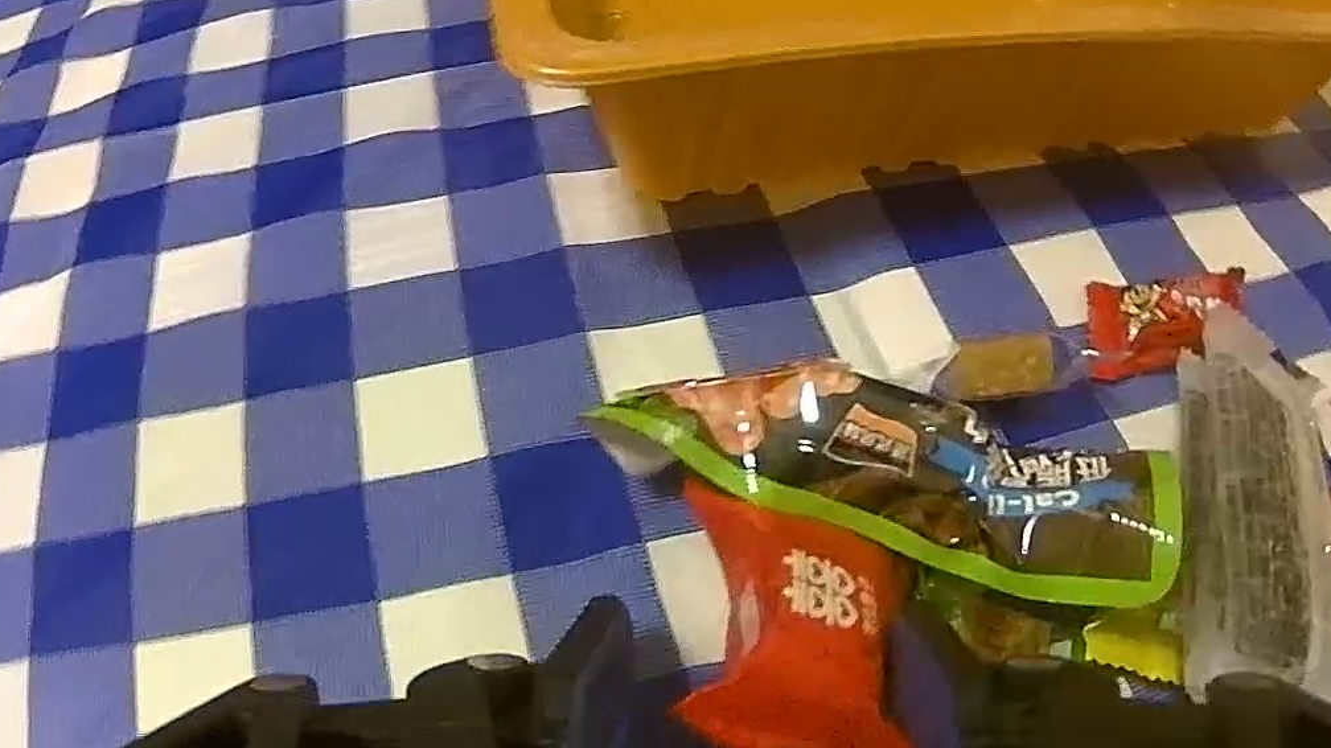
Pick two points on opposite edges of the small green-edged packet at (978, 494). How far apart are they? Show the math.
True size ≈ 10.4 cm
Opposite edges: (623, 395), (1181, 551)
Size in pixels = √((1181 - 623)² + (551 - 395)²) = 579 px
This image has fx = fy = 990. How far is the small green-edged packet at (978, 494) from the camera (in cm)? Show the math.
Distance from the camera = focal length × true size / size in pixels = 990 × 10.4 / 579 = 17.8 cm
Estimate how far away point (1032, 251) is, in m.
0.247
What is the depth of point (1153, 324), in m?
0.220
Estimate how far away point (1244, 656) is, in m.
0.154
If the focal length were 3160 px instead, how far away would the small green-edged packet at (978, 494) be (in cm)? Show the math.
Distance from the camera = focal length × true size / size in pixels = 3160 × 10.4 / 579 = 56.8 cm
